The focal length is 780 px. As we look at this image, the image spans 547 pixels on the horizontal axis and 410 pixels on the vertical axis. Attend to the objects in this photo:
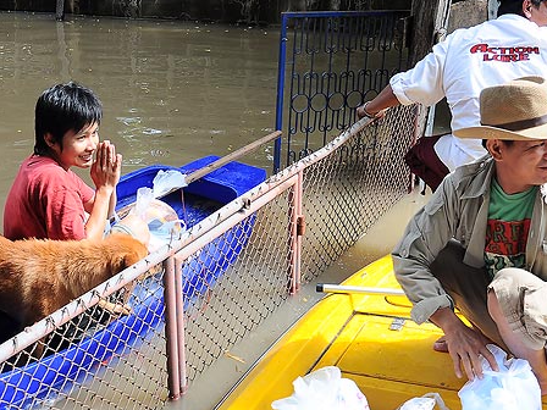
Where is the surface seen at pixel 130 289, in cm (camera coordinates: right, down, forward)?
(-63, 37, 343)

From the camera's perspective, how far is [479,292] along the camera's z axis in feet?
10.1

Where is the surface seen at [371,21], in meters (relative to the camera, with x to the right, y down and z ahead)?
(0.76, -1.43, 6.11)

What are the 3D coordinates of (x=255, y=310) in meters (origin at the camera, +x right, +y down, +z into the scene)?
(-0.11, 0.62, 4.60)

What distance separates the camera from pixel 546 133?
262cm

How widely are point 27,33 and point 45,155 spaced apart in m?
9.79

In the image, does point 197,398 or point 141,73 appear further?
point 141,73

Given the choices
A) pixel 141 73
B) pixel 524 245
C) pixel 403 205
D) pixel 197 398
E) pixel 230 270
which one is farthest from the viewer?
pixel 141 73

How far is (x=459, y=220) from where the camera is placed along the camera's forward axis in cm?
305

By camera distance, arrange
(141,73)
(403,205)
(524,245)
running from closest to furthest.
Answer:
(524,245), (403,205), (141,73)

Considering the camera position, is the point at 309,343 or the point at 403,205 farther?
the point at 403,205

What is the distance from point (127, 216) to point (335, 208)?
1896 millimetres

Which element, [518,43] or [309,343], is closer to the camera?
[309,343]

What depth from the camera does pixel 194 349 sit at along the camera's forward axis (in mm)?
4176

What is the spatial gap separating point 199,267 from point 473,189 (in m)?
1.72

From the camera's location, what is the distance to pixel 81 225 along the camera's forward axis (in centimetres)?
354

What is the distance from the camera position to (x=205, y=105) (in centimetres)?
896

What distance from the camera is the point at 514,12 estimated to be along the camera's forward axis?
4493 mm

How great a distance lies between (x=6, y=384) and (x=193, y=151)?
453 centimetres

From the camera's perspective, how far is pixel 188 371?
396cm

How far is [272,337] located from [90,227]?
1329 millimetres

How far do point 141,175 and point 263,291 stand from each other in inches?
51.1

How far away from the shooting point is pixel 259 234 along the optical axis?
17.9 feet
